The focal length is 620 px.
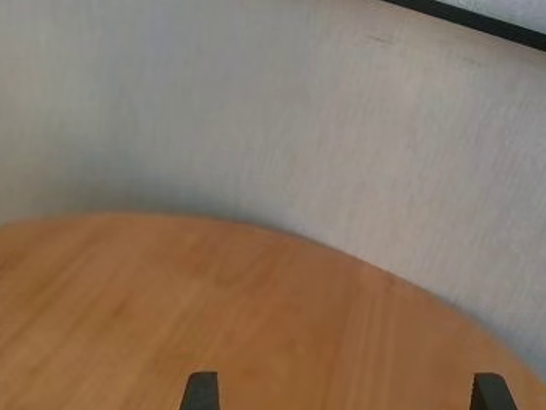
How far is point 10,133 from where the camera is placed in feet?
2.603

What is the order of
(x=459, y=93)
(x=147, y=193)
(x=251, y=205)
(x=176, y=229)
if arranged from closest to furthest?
(x=459, y=93), (x=176, y=229), (x=251, y=205), (x=147, y=193)

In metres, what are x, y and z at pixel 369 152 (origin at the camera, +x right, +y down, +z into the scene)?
(0.088, -0.047, 0.555)

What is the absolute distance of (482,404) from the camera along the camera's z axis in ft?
0.517

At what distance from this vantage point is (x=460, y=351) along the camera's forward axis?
0.498 meters

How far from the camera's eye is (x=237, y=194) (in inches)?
25.46

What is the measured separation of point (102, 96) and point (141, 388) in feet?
1.275

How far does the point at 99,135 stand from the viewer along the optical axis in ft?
2.351

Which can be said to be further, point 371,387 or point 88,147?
point 88,147

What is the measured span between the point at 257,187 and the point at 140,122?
15.5 centimetres

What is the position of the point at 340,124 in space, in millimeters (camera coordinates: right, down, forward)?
(61, -73, 561)

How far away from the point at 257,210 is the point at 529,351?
0.967ft

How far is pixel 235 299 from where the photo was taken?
508 millimetres

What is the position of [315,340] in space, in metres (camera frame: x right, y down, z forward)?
(0.033, 0.106, 0.479)

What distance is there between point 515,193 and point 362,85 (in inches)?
6.26

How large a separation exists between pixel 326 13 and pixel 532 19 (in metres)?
0.174

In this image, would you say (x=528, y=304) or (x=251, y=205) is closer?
(x=528, y=304)

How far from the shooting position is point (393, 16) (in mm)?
503

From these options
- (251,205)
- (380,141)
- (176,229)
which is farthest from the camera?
(251,205)

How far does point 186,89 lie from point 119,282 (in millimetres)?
225

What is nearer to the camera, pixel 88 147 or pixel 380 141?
pixel 380 141

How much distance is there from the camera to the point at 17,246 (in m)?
0.517

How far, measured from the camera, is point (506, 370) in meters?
0.485
